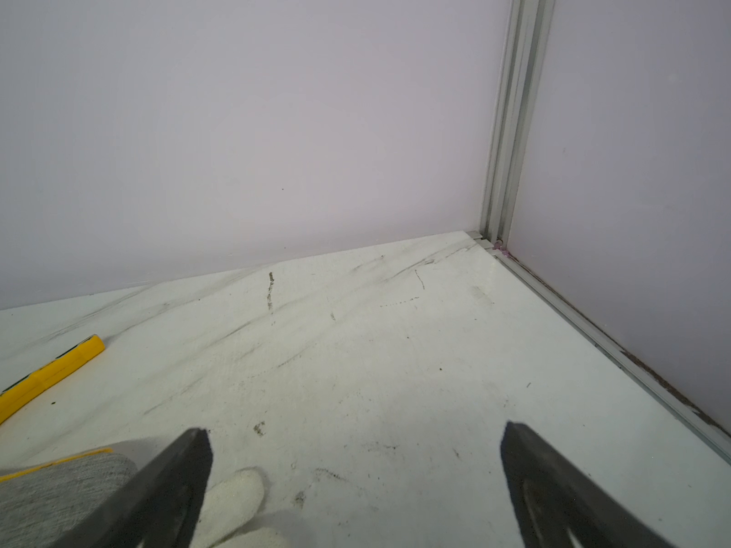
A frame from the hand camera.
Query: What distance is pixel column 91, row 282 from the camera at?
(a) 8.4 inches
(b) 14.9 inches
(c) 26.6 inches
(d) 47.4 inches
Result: (b) 14.9 inches
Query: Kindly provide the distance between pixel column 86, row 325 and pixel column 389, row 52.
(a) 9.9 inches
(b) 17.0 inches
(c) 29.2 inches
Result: (b) 17.0 inches
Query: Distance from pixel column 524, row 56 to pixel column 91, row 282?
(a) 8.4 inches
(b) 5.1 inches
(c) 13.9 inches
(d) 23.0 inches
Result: (d) 23.0 inches
